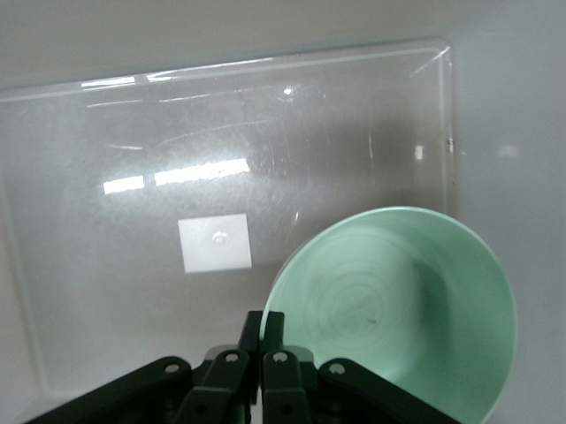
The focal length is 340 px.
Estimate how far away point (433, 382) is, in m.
0.179
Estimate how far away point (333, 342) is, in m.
0.200
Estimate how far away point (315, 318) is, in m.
0.197
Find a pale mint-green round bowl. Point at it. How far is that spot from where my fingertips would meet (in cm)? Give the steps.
Where the fingertips would meet: pixel (264, 345), depth ≈ 16.4 cm
Pale mint-green round bowl: pixel (398, 291), depth ≈ 19.8 cm
Ahead = object depth − fingertip depth = 19.8 − 16.4 = 3.4 cm
Right of the fingertips ≈ 7.5 cm
Down from the fingertips ≈ -1.9 cm
Total distance = √(ahead² + right² + down²) = √(3.4² + 7.5² + (-1.9)²) = 8.5 cm
